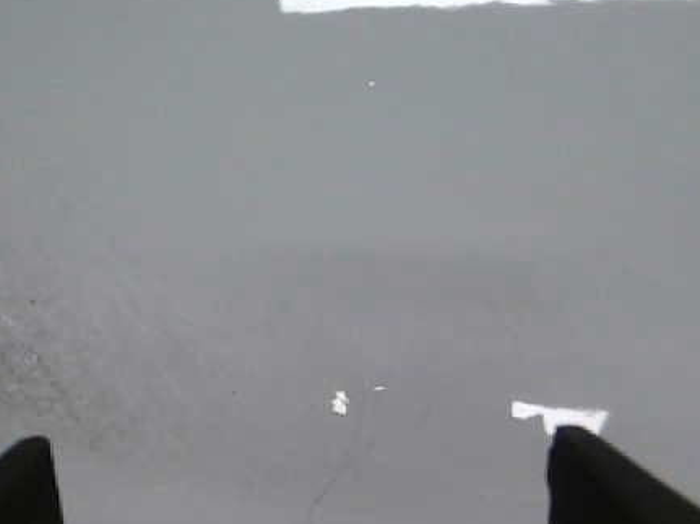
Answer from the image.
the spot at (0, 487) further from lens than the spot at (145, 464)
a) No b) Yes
a

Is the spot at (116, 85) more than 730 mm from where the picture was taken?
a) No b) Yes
a

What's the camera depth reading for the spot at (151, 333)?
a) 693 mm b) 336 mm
b

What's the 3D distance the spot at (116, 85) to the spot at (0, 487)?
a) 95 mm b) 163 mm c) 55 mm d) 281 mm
d

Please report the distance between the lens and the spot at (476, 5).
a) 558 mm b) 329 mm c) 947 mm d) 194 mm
b

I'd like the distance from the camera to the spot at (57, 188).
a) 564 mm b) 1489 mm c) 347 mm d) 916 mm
c

